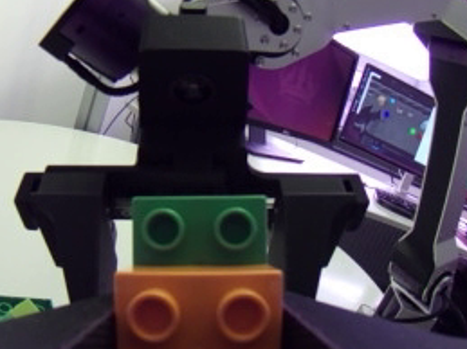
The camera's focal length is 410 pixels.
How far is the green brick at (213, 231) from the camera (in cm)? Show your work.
Actual size ~ 3.0 cm
Edges: (134, 231), (265, 231)
Size in the image = 265 - 134 = 131 px
Depth = focal length * actual size / size in the image = 410 * 3.0 / 131 = 9.4 cm
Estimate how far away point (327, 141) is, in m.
1.645
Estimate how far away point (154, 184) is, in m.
0.177
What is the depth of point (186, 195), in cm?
18.0
